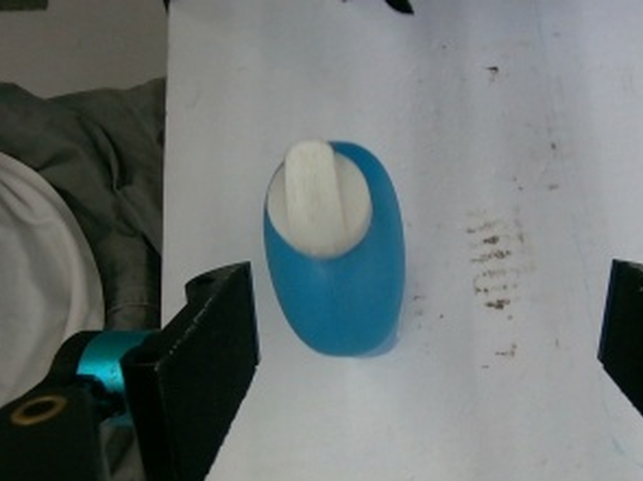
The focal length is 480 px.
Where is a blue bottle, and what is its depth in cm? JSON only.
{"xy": [332, 216], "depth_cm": 14.5}
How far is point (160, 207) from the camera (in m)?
0.40
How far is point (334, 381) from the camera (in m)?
0.32
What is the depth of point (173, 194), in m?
0.35
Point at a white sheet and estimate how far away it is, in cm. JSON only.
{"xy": [7, 279], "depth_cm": 32.9}
